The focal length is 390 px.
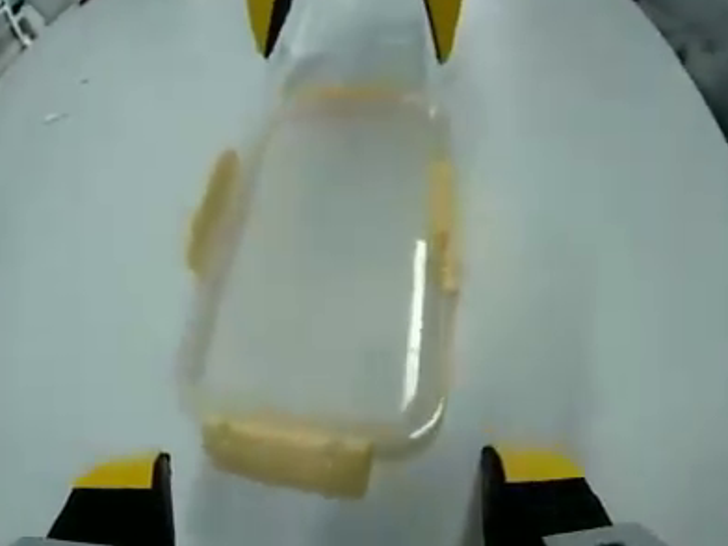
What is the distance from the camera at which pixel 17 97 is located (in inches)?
15.76

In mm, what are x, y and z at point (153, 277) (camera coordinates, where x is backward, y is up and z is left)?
(-181, -3, 107)

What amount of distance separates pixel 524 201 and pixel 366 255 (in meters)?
0.078

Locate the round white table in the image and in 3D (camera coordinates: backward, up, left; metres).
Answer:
(58, 214), at (-0.223, 0.043, 0.222)

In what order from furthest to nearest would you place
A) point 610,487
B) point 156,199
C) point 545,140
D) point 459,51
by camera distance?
point 459,51
point 156,199
point 545,140
point 610,487

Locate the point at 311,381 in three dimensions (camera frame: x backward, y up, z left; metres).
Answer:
(-0.147, -0.042, 0.020)

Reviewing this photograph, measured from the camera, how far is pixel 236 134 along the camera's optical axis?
0.721 feet

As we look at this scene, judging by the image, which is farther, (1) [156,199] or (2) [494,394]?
(1) [156,199]

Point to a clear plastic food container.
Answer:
(327, 270)

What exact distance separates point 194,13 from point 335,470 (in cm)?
45.7

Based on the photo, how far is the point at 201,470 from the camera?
0.135m

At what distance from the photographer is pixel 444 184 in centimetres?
18.0

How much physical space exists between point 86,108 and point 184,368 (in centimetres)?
31.0

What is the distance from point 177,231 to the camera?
19.2 cm

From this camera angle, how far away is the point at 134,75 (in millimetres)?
297

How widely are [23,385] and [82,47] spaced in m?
0.522

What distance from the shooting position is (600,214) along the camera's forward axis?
0.162 metres

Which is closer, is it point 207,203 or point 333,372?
point 333,372

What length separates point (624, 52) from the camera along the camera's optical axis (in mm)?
216
